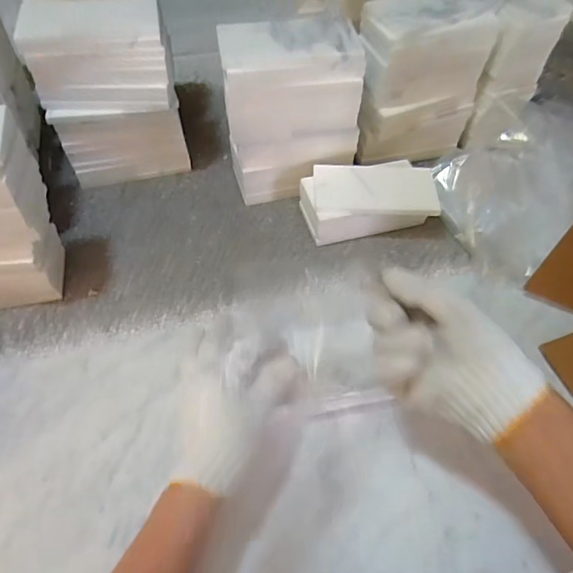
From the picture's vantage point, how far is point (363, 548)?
39.7 centimetres

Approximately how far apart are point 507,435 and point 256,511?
214mm

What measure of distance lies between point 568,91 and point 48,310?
0.900m

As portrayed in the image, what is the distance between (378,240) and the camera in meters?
0.615

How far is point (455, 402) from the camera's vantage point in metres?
0.333

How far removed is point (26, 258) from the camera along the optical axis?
0.480 meters

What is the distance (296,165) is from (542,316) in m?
0.343

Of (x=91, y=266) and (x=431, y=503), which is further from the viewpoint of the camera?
(x=91, y=266)

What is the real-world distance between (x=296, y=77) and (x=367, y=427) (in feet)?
1.228

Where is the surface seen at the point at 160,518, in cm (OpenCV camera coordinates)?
(-8.5, 15.7, 32.3)

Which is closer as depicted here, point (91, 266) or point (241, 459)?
point (241, 459)

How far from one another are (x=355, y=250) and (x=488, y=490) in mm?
305

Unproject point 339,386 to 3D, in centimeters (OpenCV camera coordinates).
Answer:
(5.0, 9.5, 45.1)

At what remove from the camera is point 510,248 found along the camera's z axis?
1.856 feet

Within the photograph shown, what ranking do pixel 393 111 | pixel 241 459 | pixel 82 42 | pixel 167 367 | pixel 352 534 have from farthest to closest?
pixel 393 111 > pixel 82 42 > pixel 167 367 > pixel 352 534 > pixel 241 459

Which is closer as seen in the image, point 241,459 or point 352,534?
point 241,459

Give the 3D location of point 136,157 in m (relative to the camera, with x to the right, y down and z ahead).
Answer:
(-0.206, -0.177, 0.655)

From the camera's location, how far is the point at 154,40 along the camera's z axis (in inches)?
21.51

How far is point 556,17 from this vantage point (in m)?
0.581

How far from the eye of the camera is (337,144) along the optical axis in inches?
23.48

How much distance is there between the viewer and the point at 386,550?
1.302 ft

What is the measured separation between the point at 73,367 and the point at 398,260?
391mm

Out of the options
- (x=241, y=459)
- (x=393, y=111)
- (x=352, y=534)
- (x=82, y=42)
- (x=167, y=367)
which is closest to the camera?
(x=241, y=459)
